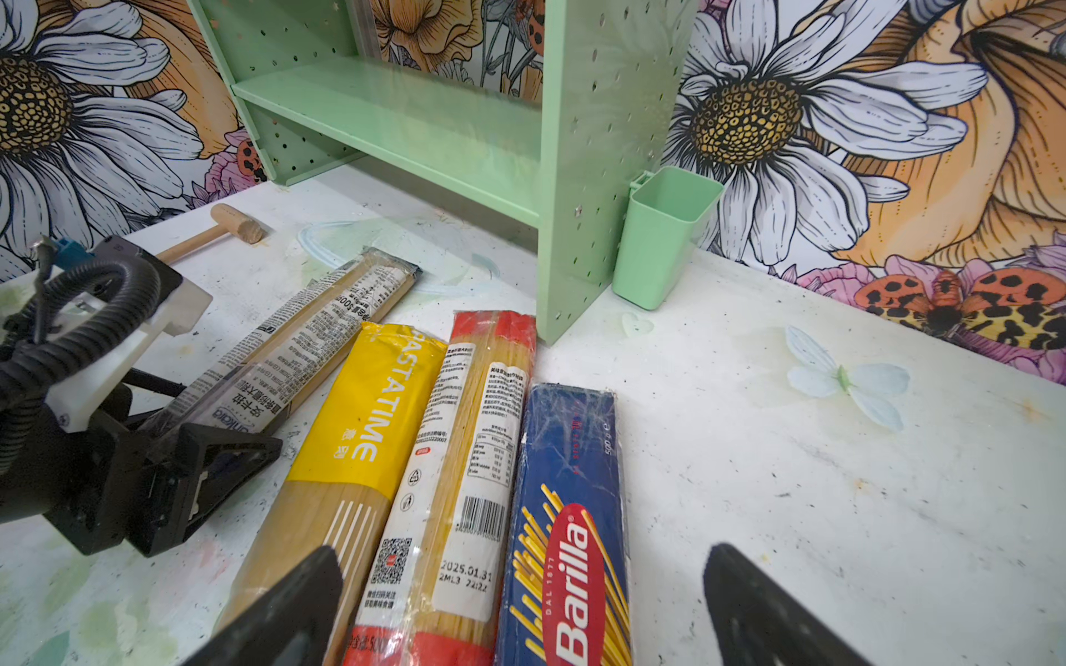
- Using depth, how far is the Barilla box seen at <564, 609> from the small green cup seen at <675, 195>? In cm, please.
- 35.7 centimetres
